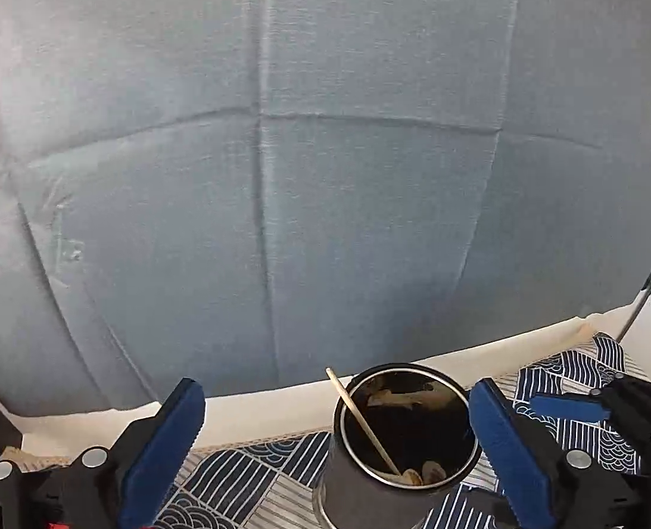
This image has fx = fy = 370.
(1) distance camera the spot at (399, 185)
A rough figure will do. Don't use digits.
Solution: twenty-nine centimetres
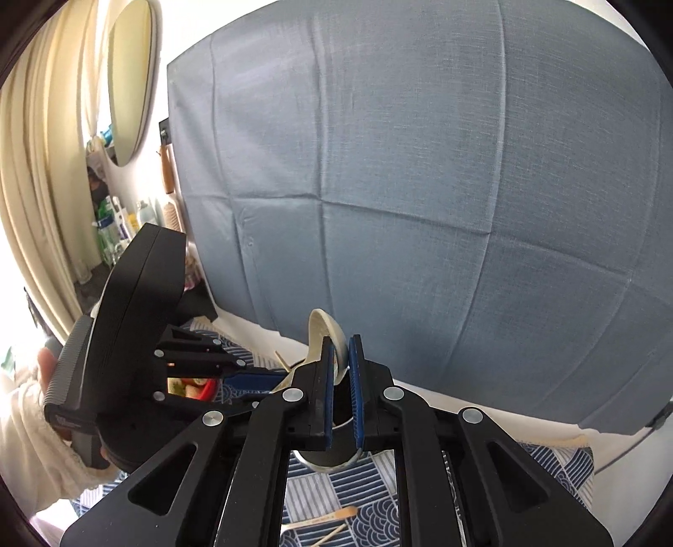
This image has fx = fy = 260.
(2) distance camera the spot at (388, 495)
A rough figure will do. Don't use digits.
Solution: twenty-seven centimetres
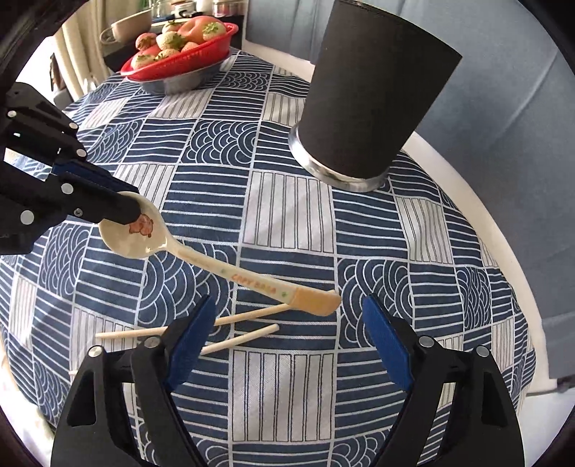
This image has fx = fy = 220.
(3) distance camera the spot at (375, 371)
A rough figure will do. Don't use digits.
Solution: fourteen centimetres
